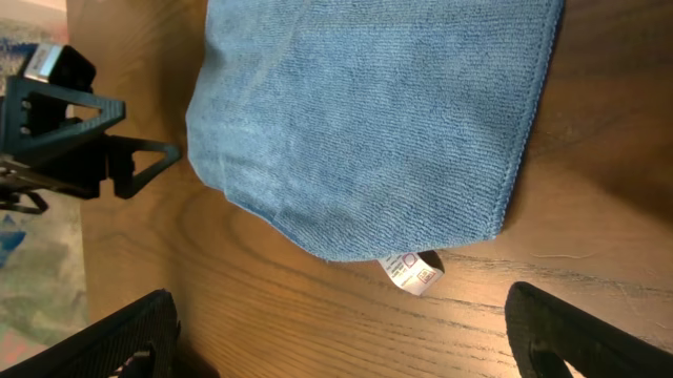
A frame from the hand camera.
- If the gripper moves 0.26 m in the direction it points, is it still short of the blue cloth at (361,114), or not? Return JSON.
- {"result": false}
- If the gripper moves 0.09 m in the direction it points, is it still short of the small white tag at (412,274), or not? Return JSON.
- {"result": false}
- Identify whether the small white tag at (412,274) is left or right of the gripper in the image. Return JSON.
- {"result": "right"}
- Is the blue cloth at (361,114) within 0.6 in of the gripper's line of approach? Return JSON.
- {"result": false}
